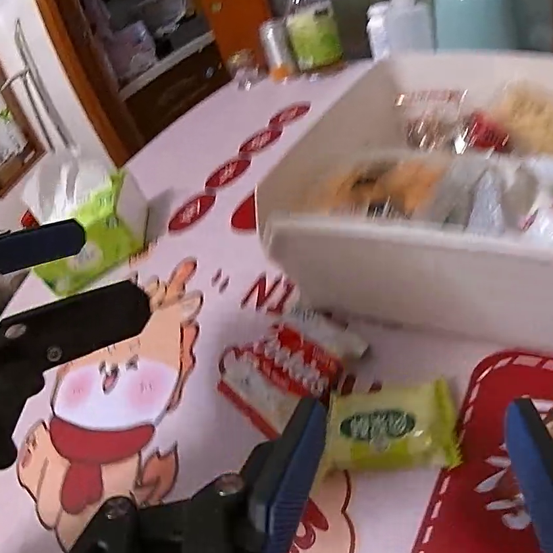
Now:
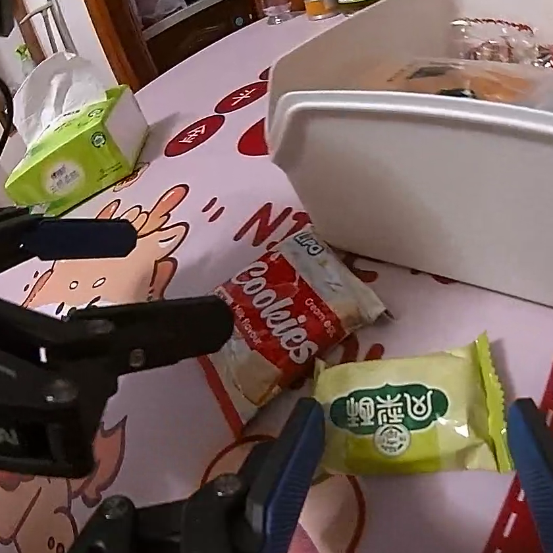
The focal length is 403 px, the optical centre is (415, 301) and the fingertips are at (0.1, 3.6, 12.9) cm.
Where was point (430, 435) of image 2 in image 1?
[405, 442]
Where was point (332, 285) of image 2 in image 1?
[328, 338]
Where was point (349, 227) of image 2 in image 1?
[328, 295]
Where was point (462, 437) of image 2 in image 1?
[427, 443]
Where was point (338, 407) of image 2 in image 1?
[344, 426]
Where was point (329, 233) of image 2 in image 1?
[314, 299]
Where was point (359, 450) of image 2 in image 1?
[357, 453]
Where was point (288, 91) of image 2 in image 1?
[271, 211]
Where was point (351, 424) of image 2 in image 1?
[352, 437]
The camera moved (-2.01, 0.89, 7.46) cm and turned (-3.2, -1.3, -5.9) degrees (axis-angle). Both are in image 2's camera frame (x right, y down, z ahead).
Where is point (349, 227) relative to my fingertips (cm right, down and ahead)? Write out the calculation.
Same point in image 1: (328, 295)
Lens distortion: small
Corrected for the turn = (328, 295) rotated by (3.2, 1.3, 5.9) degrees = (339, 264)
Shift in y = 264 - 227 = 37 px
Pixels from centre = 264 - 301 = -37 px
Depth = (focal length × move down - pixels from centre × move ahead) / shift = (403 × 0.89 - (-37) × 7.46) / 37 = (358.67 - (-276.02)) / 37 = 634.69 / 37 = 17.2 cm
Right of the camera = (x - centre x) × depth / focal length = (349 - 415) × 17.2 / 403 = -2.8 cm
Down from the camera = (y - centre y) × depth / focal length = (227 - 301) × 17.2 / 403 = -3.2 cm
Offset = (right, down, depth) - fingertips = (-2.8, -3.2, 17.2) - (0.1, 3.6, 12.9) = (-2.9, -6.8, 4.3) cm
Between the fingers? no
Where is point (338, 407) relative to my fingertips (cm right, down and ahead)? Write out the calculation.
Same point in image 1: (344, 426)
Lens distortion: too large to triangulate
Estimated depth ≈ 12.7 cm
Right of the camera ≈ -2.5 cm
Down from the camera ≈ 3.5 cm
Offset = (right, down, depth) - fingertips = (-2.5, 3.5, 12.7) - (0.1, 3.6, 12.9) = (-2.6, -0.1, -0.2) cm
Between the fingers? maybe
